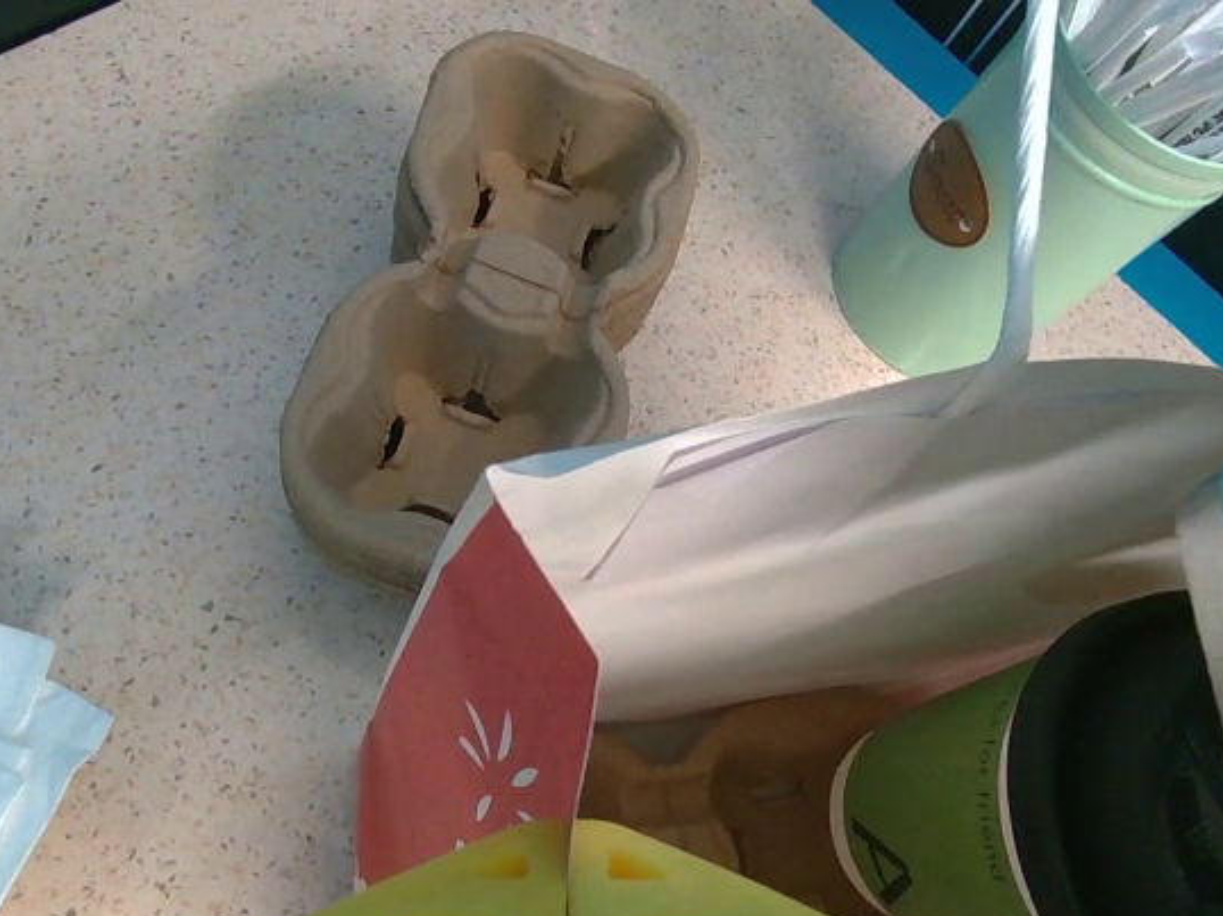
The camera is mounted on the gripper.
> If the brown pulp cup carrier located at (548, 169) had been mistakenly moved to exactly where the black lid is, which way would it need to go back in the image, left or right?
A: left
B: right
A
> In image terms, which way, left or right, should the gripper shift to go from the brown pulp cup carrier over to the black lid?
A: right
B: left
A
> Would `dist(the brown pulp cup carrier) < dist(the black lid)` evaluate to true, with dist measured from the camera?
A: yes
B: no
B
